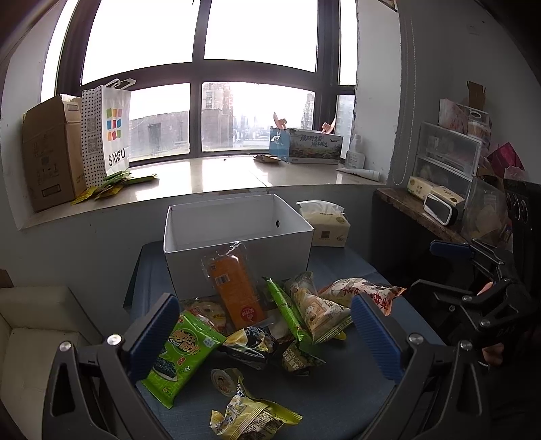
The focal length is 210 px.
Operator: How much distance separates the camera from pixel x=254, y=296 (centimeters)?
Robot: Maybe 33.9cm.
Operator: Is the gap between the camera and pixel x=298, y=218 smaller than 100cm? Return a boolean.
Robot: True
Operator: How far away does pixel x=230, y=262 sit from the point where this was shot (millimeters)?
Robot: The camera is 344mm from pixel x=230, y=262.
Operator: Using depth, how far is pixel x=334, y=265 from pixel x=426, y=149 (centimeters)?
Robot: 77.6cm or so.
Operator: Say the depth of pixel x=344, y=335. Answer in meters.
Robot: Estimated at 0.317m.
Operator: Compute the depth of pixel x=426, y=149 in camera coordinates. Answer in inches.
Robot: Approximately 27.7in.
